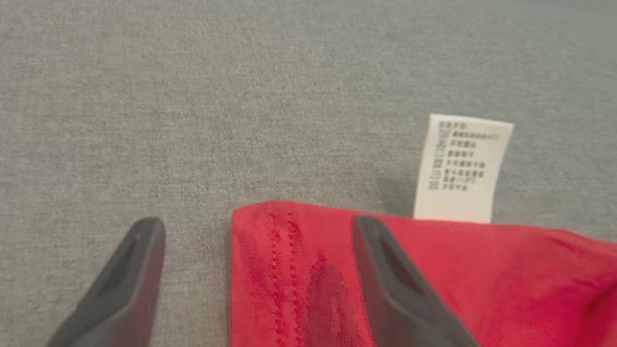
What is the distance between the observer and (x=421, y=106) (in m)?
0.215

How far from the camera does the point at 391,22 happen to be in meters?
0.255

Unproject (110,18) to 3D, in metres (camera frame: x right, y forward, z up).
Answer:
(-0.081, 0.188, 0.064)

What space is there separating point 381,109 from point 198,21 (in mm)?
89

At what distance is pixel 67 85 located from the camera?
159 mm

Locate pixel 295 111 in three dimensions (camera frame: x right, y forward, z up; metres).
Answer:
(-0.005, 0.187, 0.025)

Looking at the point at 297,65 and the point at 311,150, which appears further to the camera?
the point at 297,65

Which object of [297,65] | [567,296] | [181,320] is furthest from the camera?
[297,65]

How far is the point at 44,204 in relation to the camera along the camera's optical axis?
12.9cm

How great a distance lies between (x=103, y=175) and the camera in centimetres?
14.2

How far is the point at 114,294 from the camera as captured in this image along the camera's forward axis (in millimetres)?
77

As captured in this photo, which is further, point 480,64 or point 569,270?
point 480,64

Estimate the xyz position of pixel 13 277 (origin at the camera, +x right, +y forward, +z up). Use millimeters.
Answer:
(-77, 115, -27)

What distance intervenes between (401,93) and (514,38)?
0.336 ft

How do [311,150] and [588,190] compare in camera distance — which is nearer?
[311,150]

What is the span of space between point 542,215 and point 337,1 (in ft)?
0.480

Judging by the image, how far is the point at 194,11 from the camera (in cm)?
20.9

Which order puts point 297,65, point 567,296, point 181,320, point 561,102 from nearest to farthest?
point 181,320
point 567,296
point 297,65
point 561,102

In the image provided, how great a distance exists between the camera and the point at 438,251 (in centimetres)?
14.1

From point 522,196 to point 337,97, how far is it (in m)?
0.084

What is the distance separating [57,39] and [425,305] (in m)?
0.164

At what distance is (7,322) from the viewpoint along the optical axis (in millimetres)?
108

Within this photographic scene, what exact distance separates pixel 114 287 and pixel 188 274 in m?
0.054
